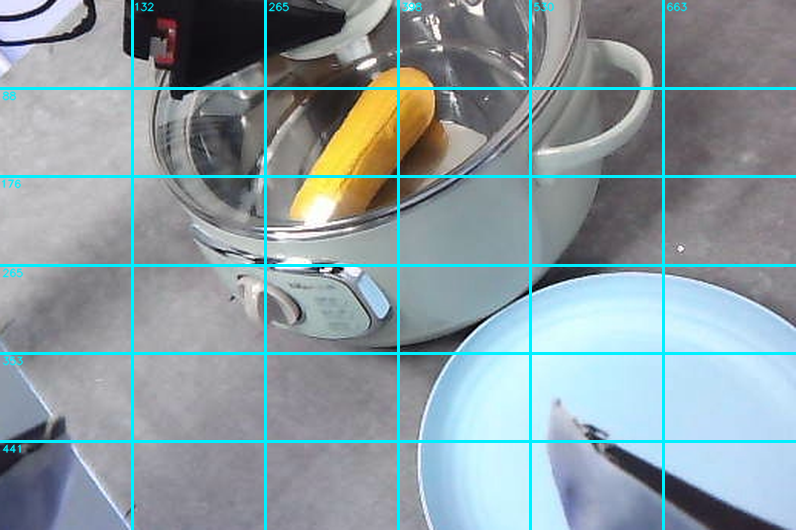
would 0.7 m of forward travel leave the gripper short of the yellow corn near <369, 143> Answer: No
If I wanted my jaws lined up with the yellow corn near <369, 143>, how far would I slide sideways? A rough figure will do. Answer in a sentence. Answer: To be in line with the yellow corn near <369, 143>, the fingertips should slide 0.03 m to the right.
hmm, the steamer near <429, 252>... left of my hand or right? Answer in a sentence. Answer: With respect to the fingers, the steamer near <429, 252> is located on the right.
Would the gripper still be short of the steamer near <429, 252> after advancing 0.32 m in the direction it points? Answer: No
